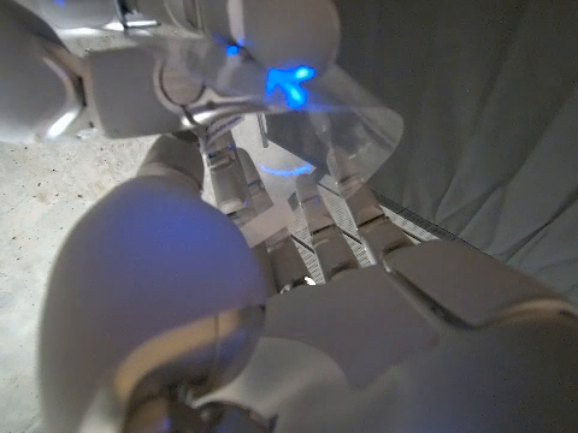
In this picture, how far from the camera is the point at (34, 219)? 0.618m
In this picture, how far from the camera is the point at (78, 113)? 0.075m
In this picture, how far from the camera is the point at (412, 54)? 0.499m
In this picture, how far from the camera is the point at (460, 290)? 0.064m
